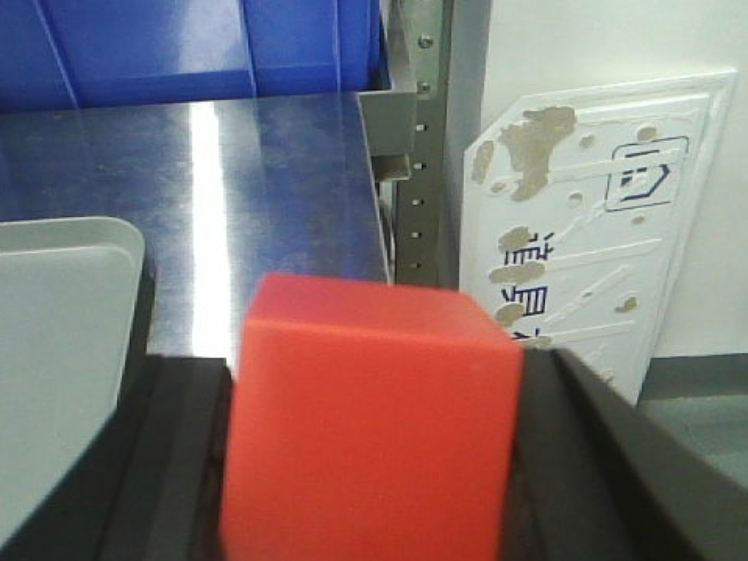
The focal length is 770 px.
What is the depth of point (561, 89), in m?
0.864
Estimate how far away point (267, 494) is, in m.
0.086
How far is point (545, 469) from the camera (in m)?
0.087
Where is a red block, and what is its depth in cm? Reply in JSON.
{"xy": [377, 391], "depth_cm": 8.5}
